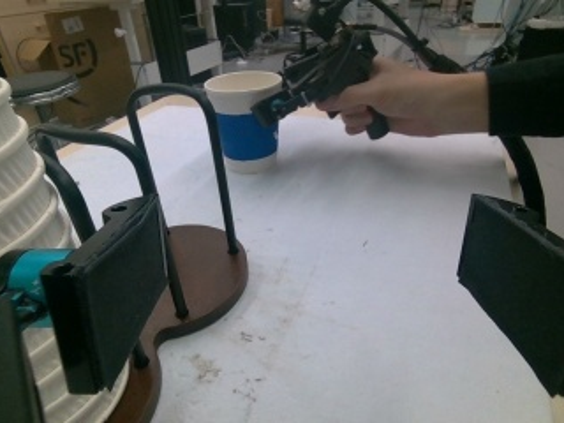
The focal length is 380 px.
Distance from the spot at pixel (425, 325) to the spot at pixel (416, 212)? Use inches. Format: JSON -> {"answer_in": 5.0}
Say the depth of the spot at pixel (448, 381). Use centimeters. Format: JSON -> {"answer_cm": 20.5}
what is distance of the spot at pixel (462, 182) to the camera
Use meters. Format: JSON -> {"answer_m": 0.378}
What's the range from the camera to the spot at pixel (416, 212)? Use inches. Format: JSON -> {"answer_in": 13.3}
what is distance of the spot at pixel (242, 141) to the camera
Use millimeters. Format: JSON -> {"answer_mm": 390}
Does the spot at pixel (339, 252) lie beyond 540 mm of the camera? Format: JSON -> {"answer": false}
